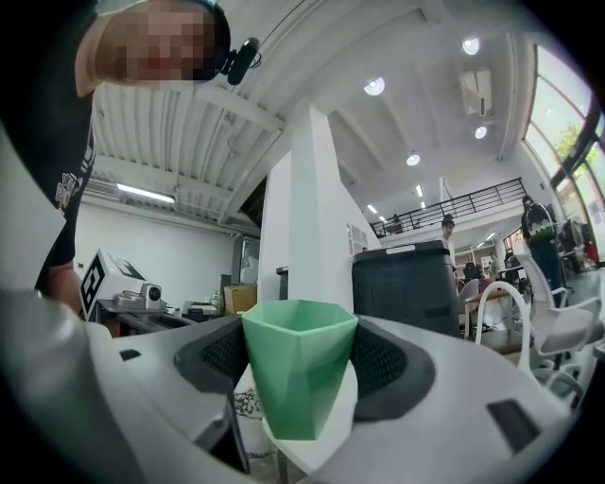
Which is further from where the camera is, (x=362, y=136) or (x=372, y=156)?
(x=372, y=156)

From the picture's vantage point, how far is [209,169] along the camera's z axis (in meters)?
1.966

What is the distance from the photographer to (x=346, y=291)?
2.039ft

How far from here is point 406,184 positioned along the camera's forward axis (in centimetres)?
478.7

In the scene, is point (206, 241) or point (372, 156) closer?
point (206, 241)

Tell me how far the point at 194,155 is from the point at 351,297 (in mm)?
2633

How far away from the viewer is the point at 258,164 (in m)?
1.679

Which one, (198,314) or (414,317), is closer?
(414,317)

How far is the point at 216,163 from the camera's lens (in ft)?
6.094

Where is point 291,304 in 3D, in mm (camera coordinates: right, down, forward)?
(-9, 46, 103)

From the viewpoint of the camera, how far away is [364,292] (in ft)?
2.186

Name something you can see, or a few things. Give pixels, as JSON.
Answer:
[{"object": "green faceted cup", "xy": [298, 377]}]

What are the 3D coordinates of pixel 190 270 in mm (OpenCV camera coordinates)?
(-2856, 692, 3050)

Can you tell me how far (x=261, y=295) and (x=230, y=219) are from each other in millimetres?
2732

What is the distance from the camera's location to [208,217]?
346.3 cm

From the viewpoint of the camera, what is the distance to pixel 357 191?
226.69 inches

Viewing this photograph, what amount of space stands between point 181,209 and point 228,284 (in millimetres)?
2308

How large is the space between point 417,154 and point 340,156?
279.3cm
